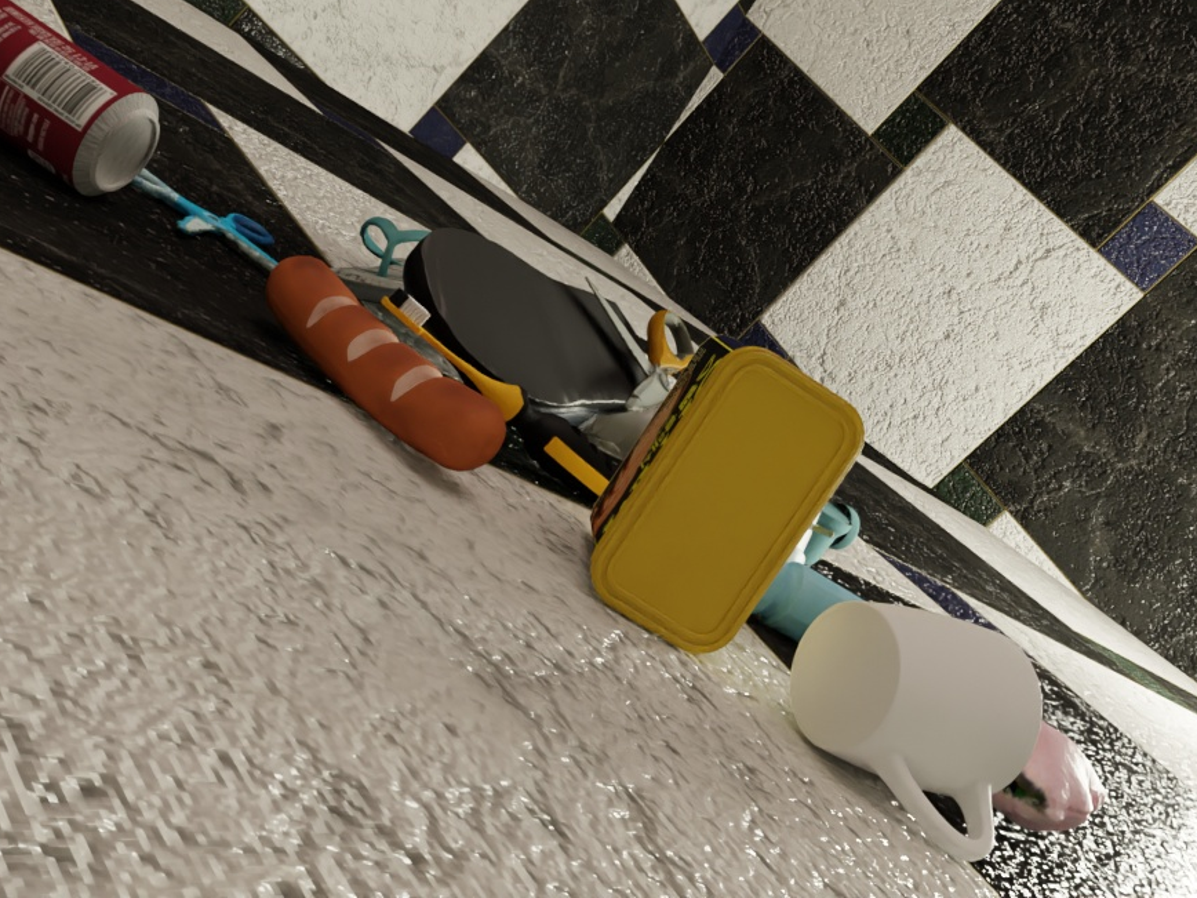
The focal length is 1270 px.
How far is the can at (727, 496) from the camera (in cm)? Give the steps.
Edges: (799, 369), (632, 621)
Real size: about 14.7 cm
Size in the image = sqrt((799 - 632)^2 + (621 - 369)^2) = 302 px
Distance = focal length * real size / size in the image = 1270 * 14.7 / 302 = 61.8 cm
